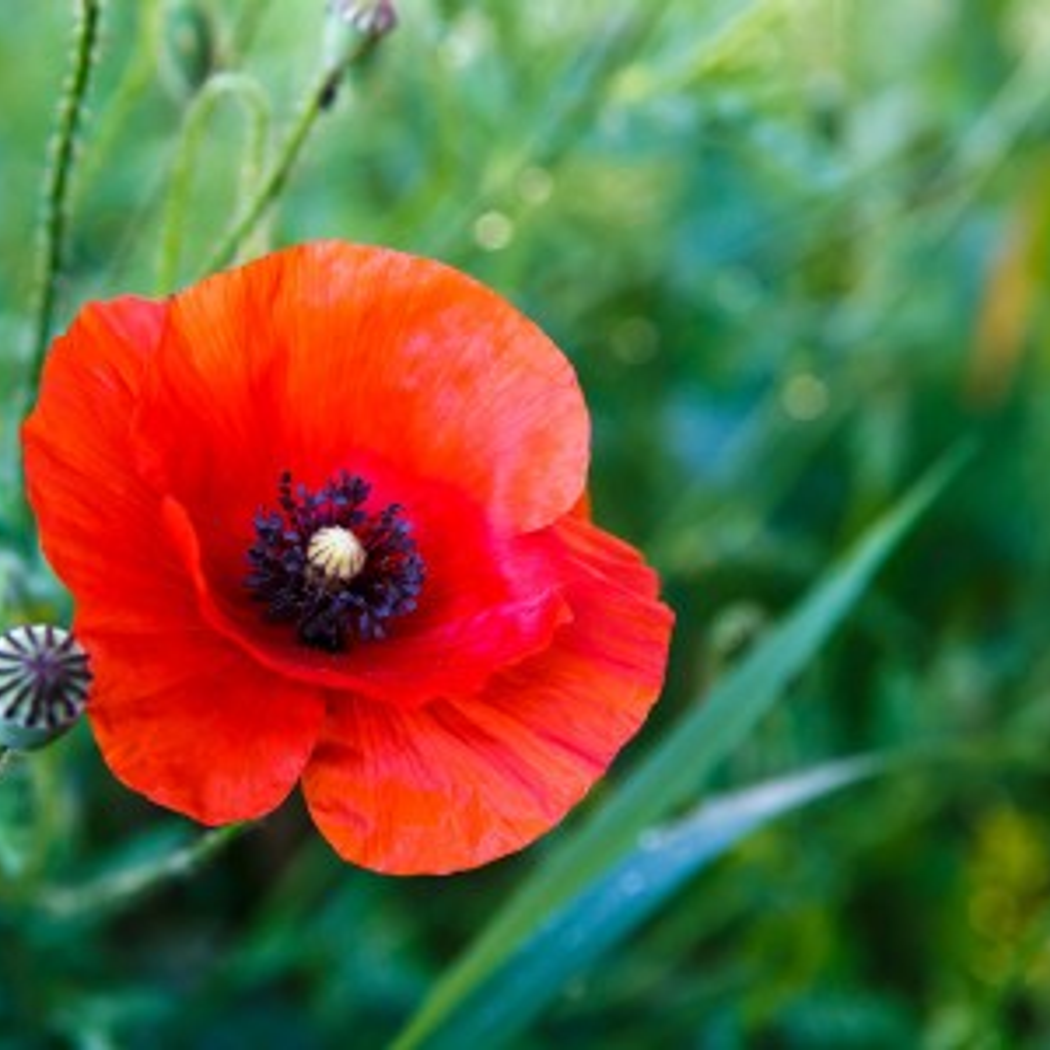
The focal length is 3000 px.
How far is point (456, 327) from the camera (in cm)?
32.5
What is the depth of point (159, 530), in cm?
31.4
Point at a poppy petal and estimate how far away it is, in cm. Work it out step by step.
Location: (365, 383)
Endpoints: (162, 362), (586, 414)
Apparent size = sqrt((586 - 162)^2 + (414 - 362)^2) = 427 px
Actual size: about 4.6 cm
Distance from the camera = focal length * actual size / apparent size = 3000 * 4.6 / 427 = 32.3 cm
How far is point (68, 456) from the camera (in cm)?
30.1
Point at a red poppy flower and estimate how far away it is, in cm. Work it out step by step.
Location: (344, 558)
Endpoints: (99, 306), (582, 796)
Apparent size = sqrt((582 - 99)^2 + (796 - 306)^2) = 688 px
Actual size: about 7.4 cm
Distance from the camera = focal length * actual size / apparent size = 3000 * 7.4 / 688 = 32.3 cm
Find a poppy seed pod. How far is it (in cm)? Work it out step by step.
Location: (33, 687)
Endpoints: (5, 743), (61, 628)
Apparent size = sqrt((61 - 5)^2 + (743 - 628)^2) = 128 px
Actual size: about 1.2 cm
Distance from the camera = focal length * actual size / apparent size = 3000 * 1.2 / 128 = 28.1 cm
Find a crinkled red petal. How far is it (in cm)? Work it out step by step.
Location: (148, 593)
Endpoints: (57, 341), (232, 817)
Apparent size = sqrt((232 - 57)^2 + (817 - 341)^2) = 507 px
Actual size: about 5.2 cm
Distance from the camera = focal length * actual size / apparent size = 3000 * 5.2 / 507 = 30.8 cm
